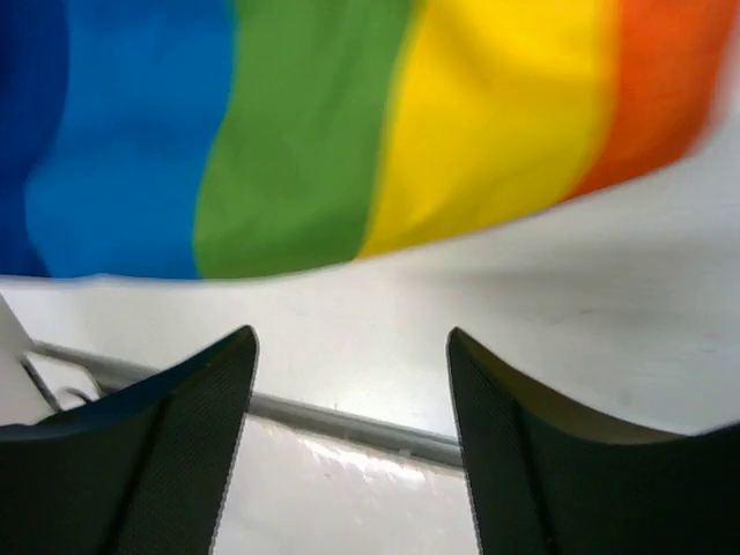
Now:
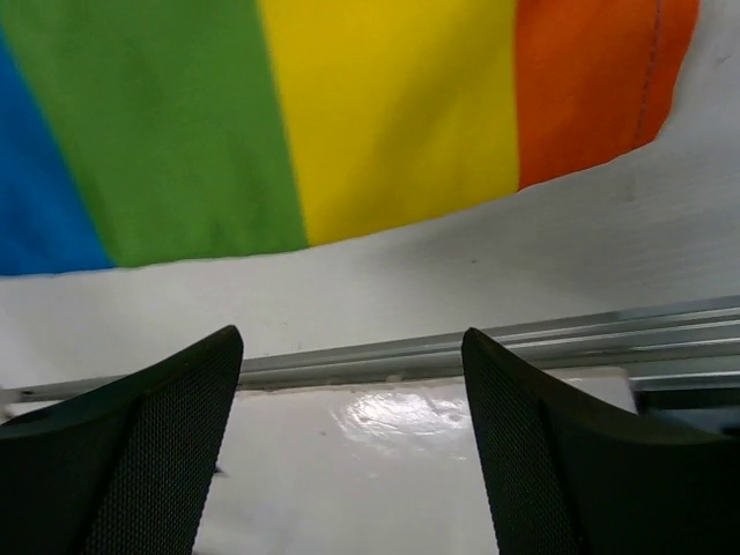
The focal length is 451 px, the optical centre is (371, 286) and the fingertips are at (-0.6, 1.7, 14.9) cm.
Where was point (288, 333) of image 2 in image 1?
[331, 393]
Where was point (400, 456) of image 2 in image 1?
[389, 512]
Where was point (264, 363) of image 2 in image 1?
[297, 405]
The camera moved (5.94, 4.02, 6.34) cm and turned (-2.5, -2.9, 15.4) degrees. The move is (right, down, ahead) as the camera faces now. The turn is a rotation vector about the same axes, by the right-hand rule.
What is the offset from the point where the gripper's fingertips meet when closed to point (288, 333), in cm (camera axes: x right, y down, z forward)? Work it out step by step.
Match in image 1: (331, 393)
Lens distortion: small
With the camera's turn undone = (331, 393) rotated by (2.5, 2.9, -15.4) degrees = (381, 376)
Shift in x = 381 - 288 = 93 px
Pixels from centre = 381 - 371 = 10 px
Depth = (focal length · move right - pixels from centre · move ahead) / shift = (451 · 5.94 - 10 · 6.34) / 93 = (2678.94 - 63.4) / 93 = 2615.54 / 93 = 28.1 cm
Right of the camera = (x - centre x) · depth / focal length = (288 - 371) · 28.1 / 451 = -5.2 cm
Down from the camera = (y - centre y) · depth / focal length = (333 - 286) · 28.1 / 451 = 2.9 cm
Offset = (right, down, depth) - fingertips = (-5.2, 2.9, 28.1) - (-0.6, 1.7, 14.9) = (-4.6, 1.2, 13.2) cm
Between the fingers? no
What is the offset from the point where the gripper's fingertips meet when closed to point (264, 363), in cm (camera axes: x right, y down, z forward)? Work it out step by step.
Match in image 1: (297, 405)
Lens distortion: small
With the camera's turn undone = (297, 405) rotated by (2.5, 2.9, -15.4) degrees = (352, 396)
Shift in x = 352 - 264 = 88 px
Pixels from centre = 352 - 371 = -19 px
Depth = (focal length · move right - pixels from centre · move ahead) / shift = (451 · 5.94 - (-19) · 6.34) / 88 = (2678.94 - (-120.46)) / 88 = 2799.4 / 88 = 31.8 cm
Right of the camera = (x - centre x) · depth / focal length = (264 - 371) · 31.8 / 451 = -7.5 cm
Down from the camera = (y - centre y) · depth / focal length = (363 - 286) · 31.8 / 451 = 5.4 cm
Offset = (right, down, depth) - fingertips = (-7.5, 5.4, 31.8) - (-0.6, 1.7, 14.9) = (-6.9, 3.7, 16.9) cm
Between the fingers? no
